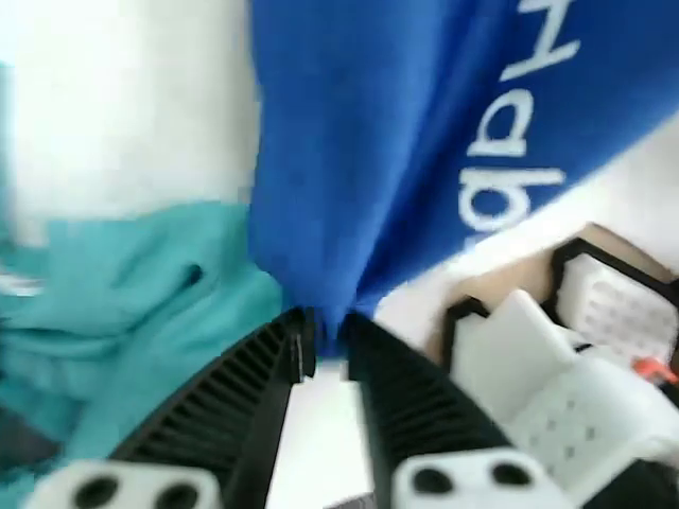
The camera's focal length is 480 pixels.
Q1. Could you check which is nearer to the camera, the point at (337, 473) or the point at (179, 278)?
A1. the point at (179, 278)

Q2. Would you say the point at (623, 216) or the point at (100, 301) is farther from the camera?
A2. the point at (623, 216)

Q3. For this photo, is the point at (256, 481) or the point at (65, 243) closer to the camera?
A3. the point at (256, 481)

